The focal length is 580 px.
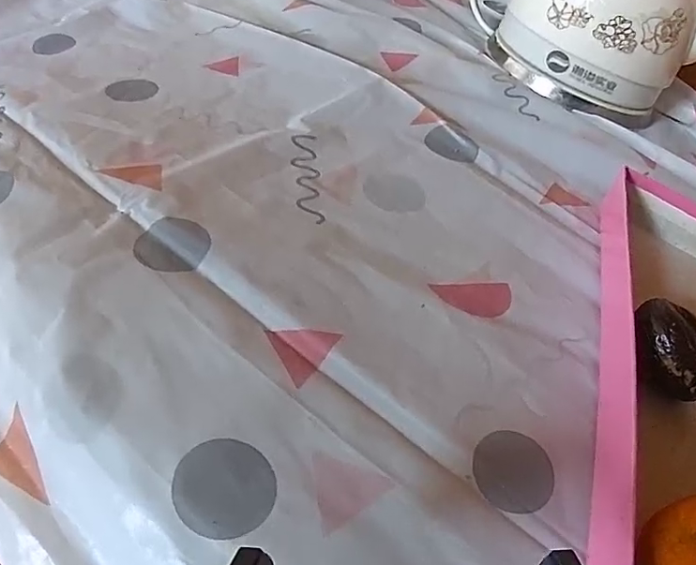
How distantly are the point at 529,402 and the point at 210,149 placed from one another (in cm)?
18.5

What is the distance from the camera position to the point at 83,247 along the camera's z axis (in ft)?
0.681

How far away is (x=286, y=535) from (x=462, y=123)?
26.3cm

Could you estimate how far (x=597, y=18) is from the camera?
0.359m

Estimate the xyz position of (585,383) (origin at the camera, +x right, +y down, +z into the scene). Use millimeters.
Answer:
(94, 38, 212)

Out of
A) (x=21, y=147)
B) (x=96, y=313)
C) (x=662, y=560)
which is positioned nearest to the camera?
(x=662, y=560)

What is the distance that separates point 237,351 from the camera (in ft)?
0.616

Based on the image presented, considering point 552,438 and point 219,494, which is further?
point 552,438

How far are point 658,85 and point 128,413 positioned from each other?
43.8cm

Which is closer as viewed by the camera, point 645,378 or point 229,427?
point 229,427

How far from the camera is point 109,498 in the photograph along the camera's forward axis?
0.503 feet

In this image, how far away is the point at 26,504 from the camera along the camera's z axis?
0.517ft

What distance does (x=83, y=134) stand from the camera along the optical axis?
26.3 cm

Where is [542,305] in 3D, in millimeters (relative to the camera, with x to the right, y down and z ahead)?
(84, 8, 239)

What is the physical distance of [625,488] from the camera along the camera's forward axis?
0.487 ft

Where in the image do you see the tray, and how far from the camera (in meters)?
(615, 412), 0.181 meters

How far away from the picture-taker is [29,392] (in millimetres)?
172

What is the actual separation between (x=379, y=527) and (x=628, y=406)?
0.091m
